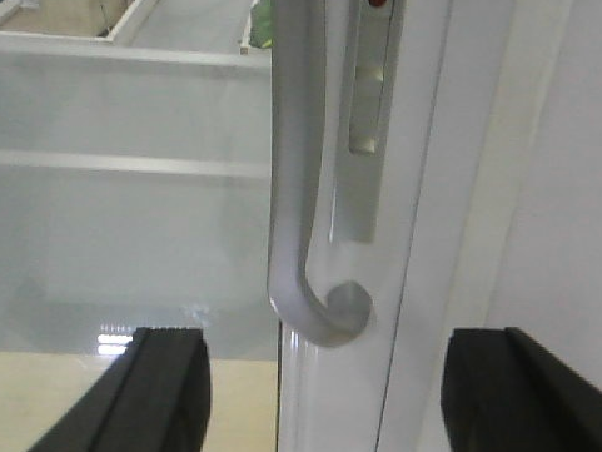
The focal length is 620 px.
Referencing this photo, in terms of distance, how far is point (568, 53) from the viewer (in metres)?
0.32

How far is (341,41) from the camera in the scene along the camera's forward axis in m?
0.31

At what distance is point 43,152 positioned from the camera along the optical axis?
0.40m

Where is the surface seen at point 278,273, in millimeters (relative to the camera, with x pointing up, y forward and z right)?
(-26, 340, -12)

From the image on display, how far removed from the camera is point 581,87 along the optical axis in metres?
0.33

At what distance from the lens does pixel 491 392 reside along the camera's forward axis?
9.5 centimetres

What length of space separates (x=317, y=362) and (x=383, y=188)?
0.500 feet

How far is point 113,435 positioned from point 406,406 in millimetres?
416

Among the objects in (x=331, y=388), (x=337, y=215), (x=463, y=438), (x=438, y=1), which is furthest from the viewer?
(x=331, y=388)

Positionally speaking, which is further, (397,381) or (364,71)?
(397,381)

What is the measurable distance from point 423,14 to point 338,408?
0.30m

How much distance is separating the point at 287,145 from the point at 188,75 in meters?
0.11

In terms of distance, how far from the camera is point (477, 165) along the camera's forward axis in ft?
1.16

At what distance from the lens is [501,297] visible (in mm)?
421

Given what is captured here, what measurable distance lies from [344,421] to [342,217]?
0.650 feet

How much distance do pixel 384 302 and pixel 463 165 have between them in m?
0.12

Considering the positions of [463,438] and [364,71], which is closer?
[463,438]

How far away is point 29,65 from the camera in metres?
0.36

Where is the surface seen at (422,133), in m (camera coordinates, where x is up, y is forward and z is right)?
(0.052, 0.340, 0.068)

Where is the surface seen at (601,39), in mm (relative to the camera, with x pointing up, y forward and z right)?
(98, 318, 158)

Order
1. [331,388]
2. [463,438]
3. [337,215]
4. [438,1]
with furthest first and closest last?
1. [331,388]
2. [337,215]
3. [438,1]
4. [463,438]

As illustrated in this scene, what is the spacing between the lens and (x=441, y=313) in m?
0.42

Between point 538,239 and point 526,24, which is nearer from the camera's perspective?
point 526,24
